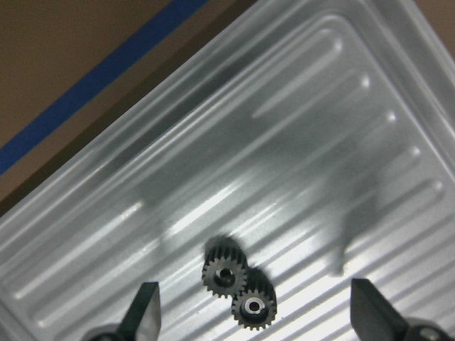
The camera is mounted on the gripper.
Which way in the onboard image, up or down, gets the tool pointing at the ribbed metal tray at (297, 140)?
up
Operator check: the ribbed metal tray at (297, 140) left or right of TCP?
right
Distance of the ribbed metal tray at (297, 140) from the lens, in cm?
15.1
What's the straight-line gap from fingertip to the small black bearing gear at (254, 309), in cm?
0.9
